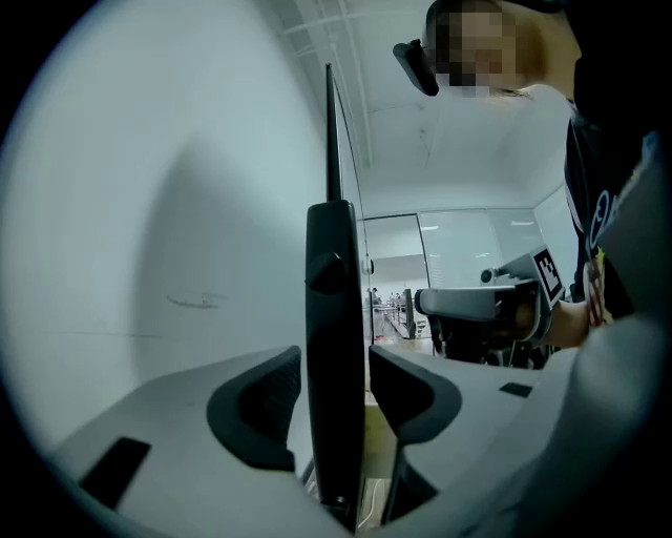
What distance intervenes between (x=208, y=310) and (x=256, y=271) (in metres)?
0.194

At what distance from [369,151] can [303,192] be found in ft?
6.240

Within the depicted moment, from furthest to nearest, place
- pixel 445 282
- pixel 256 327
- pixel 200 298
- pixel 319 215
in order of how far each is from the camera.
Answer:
1. pixel 445 282
2. pixel 256 327
3. pixel 200 298
4. pixel 319 215

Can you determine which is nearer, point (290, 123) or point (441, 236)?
point (290, 123)

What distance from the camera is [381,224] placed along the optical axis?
7.477ft

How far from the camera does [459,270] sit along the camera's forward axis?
1858mm

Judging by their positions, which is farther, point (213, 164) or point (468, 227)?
point (468, 227)

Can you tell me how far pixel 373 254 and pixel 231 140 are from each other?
210.7 cm

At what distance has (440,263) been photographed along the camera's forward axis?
1.924 m

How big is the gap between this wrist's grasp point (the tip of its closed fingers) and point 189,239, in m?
0.365

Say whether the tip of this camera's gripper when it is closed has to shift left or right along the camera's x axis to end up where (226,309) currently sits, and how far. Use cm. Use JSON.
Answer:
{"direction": "left", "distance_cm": 27.4}

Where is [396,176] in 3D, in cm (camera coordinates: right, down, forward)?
(98.8, -150.7, 228.1)

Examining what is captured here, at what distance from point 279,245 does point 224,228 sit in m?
0.253

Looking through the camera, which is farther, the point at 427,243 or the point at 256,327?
the point at 427,243

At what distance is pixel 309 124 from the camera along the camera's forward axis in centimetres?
106.4

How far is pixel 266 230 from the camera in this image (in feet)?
1.717

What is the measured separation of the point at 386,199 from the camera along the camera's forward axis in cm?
226.3

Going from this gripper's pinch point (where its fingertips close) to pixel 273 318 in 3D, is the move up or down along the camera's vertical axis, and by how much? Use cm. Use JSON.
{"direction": "down", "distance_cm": 12.0}

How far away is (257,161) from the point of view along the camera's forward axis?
0.477 meters

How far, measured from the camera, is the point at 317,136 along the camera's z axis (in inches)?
48.99

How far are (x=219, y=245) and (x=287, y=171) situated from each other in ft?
1.812

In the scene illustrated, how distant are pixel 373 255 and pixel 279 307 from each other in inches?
74.62

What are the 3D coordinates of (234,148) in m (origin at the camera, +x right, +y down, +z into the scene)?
(-0.309, -0.367, 0.368)

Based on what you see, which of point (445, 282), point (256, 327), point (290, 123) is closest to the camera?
point (256, 327)

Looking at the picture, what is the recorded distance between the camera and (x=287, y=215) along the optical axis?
0.672 m

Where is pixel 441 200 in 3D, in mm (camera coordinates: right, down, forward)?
(1627, -1050, 2067)

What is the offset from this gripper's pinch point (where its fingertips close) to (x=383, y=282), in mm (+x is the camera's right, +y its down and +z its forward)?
(689, 148, 2129)
